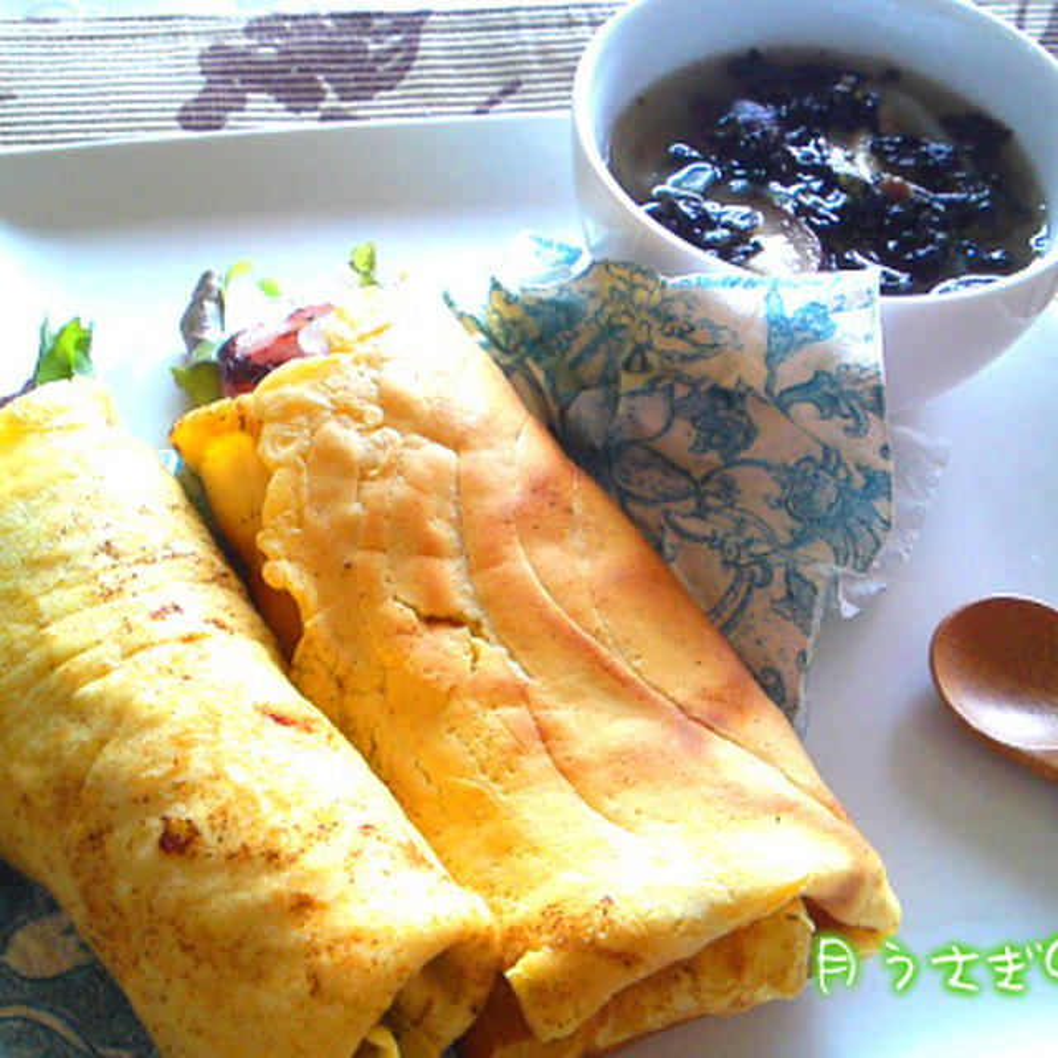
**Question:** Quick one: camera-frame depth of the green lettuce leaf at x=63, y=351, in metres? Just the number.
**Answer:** 0.428

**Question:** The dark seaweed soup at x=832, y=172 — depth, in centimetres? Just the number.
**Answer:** 42.0

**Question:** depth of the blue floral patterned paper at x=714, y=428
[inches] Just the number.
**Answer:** 15.9

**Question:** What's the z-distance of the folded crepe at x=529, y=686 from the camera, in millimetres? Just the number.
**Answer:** 355

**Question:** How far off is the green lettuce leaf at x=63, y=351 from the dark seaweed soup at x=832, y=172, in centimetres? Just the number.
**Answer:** 17.3

